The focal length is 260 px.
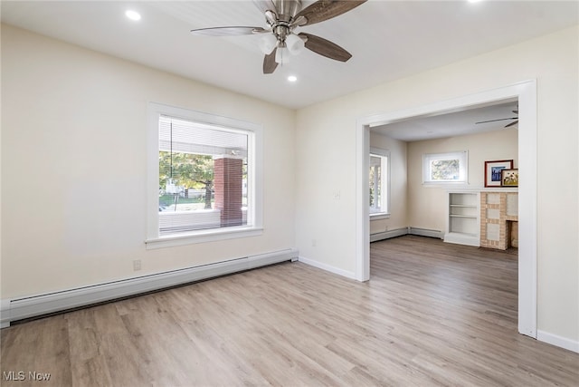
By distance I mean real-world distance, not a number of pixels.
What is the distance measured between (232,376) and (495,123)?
21.3 feet

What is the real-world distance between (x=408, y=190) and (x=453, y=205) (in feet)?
4.02

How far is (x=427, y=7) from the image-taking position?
204 centimetres

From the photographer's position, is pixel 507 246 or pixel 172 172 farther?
pixel 507 246

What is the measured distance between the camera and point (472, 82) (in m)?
2.76

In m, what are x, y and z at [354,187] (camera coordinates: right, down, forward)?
(0.96, -0.09, 3.87)

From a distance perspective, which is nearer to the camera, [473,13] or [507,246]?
[473,13]

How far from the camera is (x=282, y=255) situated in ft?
14.9

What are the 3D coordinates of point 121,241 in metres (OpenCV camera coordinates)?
(-1.97, 0.56, 3.06)

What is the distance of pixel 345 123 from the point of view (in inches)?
157

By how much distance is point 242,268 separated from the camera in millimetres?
4070

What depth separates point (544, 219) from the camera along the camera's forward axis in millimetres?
2330

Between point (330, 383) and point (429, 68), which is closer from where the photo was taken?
point (330, 383)

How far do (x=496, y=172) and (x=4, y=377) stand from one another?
8274mm

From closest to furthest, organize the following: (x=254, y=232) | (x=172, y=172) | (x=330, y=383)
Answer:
(x=330, y=383)
(x=172, y=172)
(x=254, y=232)

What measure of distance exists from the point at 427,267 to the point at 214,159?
3.93 m

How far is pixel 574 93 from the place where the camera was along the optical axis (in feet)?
7.15

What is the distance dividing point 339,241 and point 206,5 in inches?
132

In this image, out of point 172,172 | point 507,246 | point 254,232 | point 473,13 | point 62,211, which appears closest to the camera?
point 473,13

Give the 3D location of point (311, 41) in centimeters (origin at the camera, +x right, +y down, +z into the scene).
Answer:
(17, -117, 201)

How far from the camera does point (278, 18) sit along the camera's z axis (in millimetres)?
1819

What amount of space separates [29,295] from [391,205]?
700 centimetres

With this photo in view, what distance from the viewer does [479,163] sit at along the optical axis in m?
6.39
